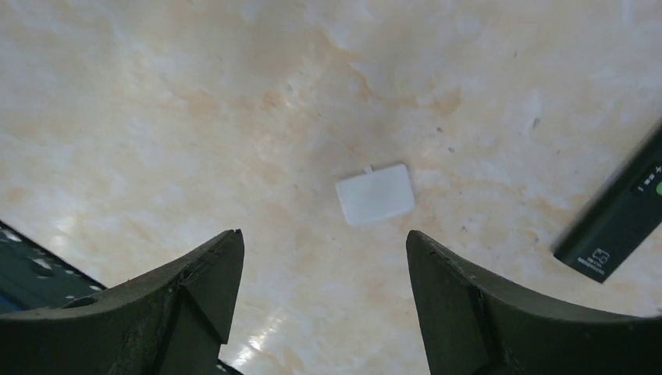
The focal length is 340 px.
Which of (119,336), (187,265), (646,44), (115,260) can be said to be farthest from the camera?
(115,260)

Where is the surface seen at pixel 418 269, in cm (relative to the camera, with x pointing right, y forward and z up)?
(3.3, 12.9, -3.1)

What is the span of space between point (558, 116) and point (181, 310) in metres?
0.233

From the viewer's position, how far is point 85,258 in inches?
10.63

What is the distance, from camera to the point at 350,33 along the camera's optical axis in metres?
0.204

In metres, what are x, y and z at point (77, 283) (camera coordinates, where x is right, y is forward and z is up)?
(-0.210, 0.276, -0.078)

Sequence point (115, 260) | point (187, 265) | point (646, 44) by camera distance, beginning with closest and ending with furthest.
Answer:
point (187, 265)
point (646, 44)
point (115, 260)

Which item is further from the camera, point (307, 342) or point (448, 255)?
point (307, 342)

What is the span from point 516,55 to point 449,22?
0.149 feet

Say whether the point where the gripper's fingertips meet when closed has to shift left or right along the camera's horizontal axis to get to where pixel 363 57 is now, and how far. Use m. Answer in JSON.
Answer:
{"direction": "right", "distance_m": 0.024}

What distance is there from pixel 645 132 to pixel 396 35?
0.168 meters

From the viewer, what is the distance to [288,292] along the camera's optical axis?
0.266 m

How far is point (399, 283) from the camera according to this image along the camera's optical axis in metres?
0.256

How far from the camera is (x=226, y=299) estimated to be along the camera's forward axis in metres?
0.124

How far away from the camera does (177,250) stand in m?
0.261

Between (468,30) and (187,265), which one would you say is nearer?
(187,265)

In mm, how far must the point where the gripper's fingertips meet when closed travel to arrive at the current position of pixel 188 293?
68

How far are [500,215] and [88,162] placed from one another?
29.7cm

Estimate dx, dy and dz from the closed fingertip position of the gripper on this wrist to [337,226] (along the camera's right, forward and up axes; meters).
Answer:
(0.009, 0.096, -0.006)

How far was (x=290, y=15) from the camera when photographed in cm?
20.3

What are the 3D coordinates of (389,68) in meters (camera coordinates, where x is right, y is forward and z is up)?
(0.036, 0.208, 0.075)

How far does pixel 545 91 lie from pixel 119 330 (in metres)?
0.240

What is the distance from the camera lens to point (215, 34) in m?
0.209

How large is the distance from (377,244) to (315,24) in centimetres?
15.2

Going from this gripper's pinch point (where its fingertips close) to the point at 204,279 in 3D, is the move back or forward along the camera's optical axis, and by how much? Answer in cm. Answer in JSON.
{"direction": "back", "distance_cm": 4.7}

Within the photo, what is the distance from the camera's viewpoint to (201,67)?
21.6 cm
